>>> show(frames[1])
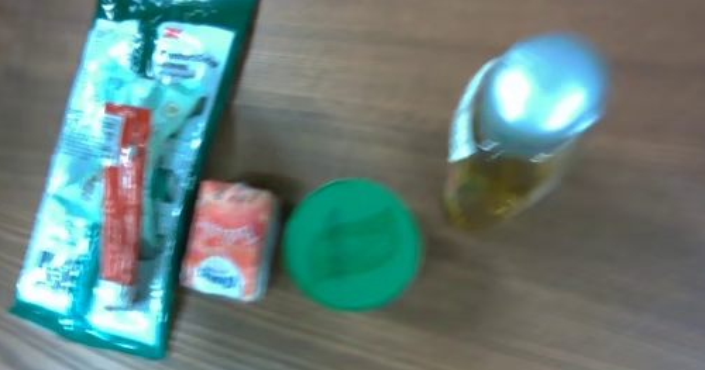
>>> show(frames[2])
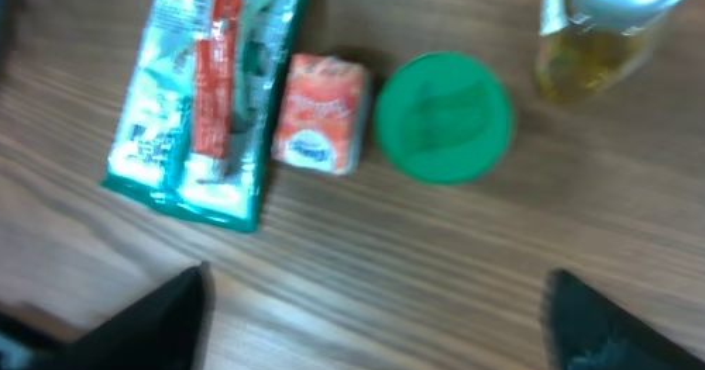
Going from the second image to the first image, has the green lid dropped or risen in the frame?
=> Dropped.
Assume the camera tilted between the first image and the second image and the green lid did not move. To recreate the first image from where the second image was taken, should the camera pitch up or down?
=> Up.
